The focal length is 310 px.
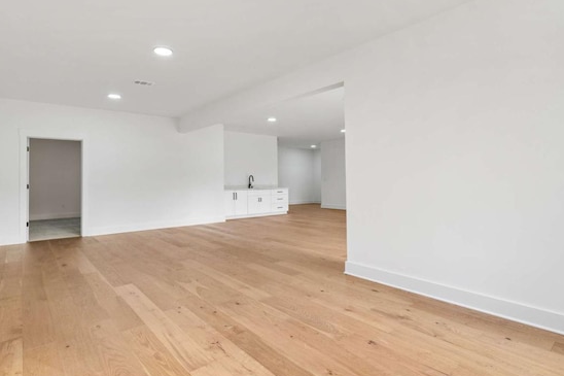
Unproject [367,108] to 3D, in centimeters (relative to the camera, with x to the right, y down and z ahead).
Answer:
(88, -81, 323)

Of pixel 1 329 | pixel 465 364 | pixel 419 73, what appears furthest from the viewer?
pixel 419 73

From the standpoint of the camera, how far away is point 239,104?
16.1 feet

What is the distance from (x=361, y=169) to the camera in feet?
10.8

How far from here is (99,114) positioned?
19.7ft

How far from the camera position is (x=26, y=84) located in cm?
438

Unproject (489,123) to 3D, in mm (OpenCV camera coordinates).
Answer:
(1573, -489, 2419)

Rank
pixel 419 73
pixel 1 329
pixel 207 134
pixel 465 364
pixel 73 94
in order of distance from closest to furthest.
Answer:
pixel 465 364, pixel 1 329, pixel 419 73, pixel 73 94, pixel 207 134

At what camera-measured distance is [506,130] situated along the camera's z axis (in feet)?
7.67

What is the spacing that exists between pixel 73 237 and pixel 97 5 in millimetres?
4777

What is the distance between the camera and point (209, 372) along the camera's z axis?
5.28ft

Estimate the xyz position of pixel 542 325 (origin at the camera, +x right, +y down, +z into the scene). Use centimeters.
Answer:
(180, 95, 216)

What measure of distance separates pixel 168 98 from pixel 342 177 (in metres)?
7.08

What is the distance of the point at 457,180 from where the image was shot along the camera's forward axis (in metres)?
2.59

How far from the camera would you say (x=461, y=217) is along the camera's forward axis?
8.41ft

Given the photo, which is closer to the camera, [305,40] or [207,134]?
[305,40]

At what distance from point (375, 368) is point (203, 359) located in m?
0.97

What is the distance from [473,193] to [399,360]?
1.46 m

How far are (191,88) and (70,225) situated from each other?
17.8 feet

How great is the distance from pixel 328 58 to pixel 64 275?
3833 mm

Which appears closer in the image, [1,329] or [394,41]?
[1,329]

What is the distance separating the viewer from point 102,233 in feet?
19.6

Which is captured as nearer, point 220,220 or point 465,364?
point 465,364
